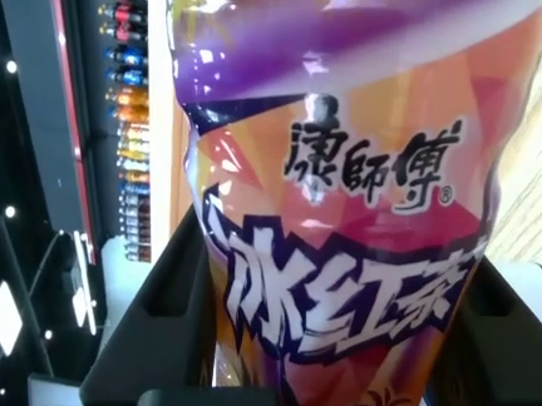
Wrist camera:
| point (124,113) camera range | 1903 millimetres |
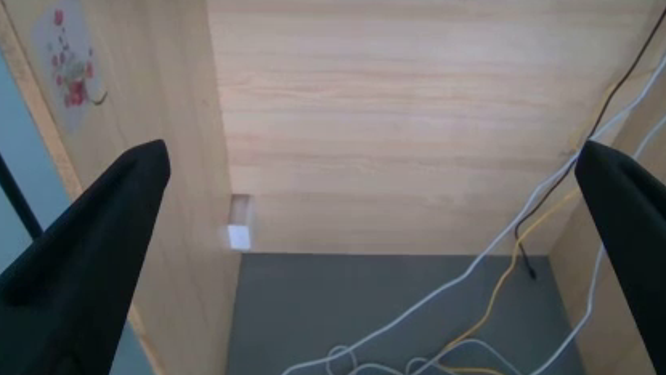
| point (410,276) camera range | 1242 millimetres |
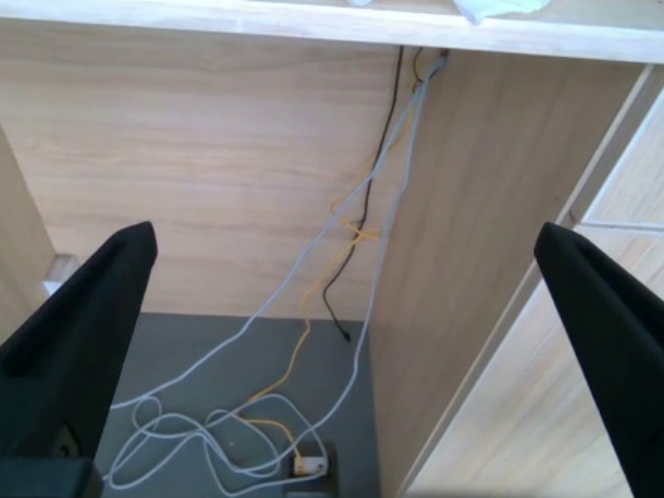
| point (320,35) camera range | 268 millimetres |
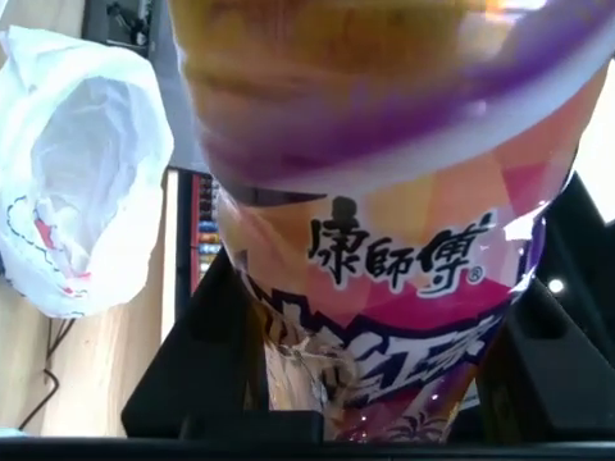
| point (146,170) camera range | 615 millimetres |
